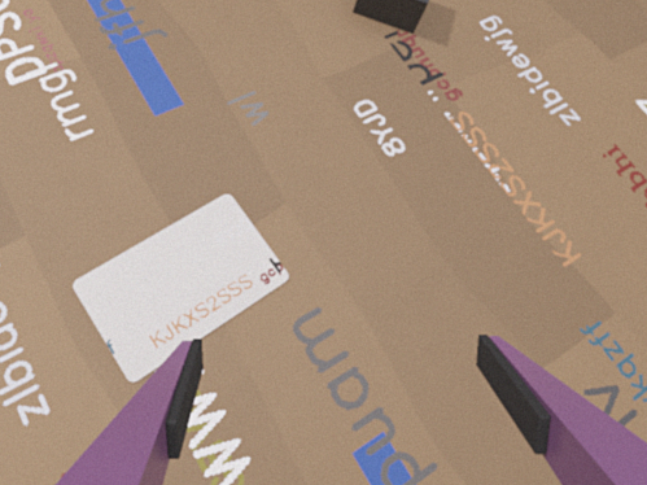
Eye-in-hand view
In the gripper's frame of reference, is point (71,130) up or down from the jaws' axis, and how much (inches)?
1.6 inches up
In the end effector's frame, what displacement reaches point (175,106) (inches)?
2.8 inches to the left, 2.1 inches up, 6.7 inches forward
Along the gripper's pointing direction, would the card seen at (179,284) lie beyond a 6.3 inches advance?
no
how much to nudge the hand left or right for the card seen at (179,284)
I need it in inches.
2.5 inches to the left
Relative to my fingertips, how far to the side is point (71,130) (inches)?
4.8 inches to the left
